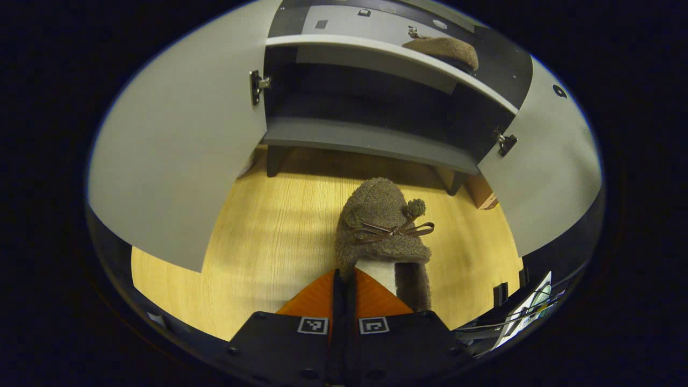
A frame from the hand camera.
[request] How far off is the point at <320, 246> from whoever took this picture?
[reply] Looks like 0.262 m.
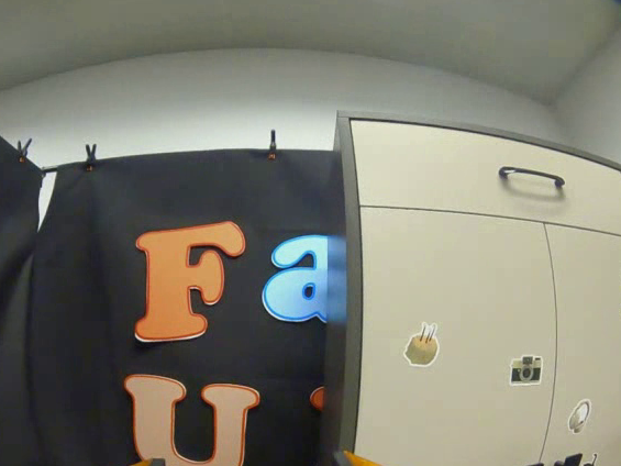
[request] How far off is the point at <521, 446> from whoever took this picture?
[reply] Looks like 0.300 m.
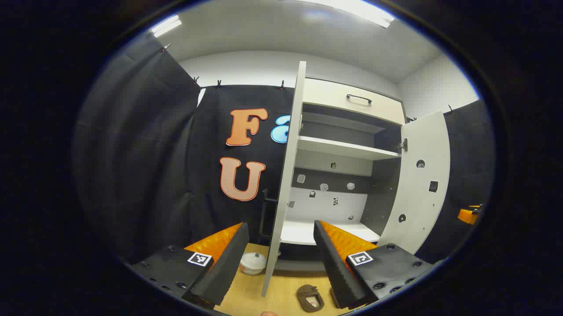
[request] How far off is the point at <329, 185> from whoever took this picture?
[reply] Looks like 0.770 m.
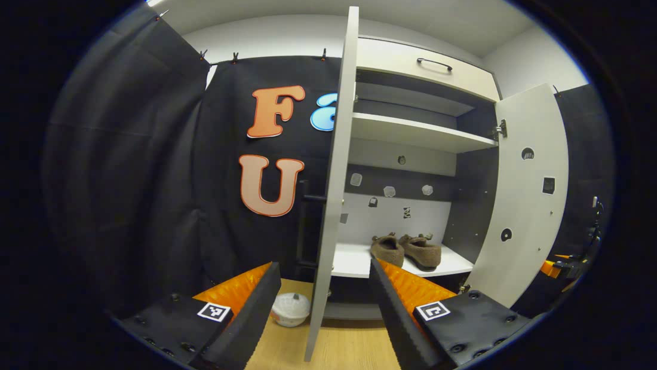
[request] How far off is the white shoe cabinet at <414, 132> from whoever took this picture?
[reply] Looks like 0.506 m.
